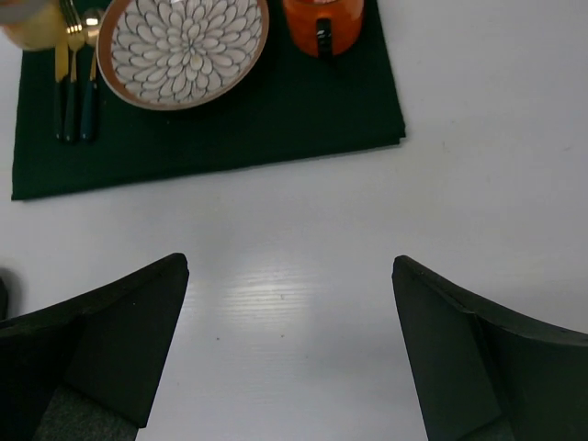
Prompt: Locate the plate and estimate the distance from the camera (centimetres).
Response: [184, 46], 43.4 centimeters

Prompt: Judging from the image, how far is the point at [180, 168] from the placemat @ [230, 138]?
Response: 6.5 centimeters.

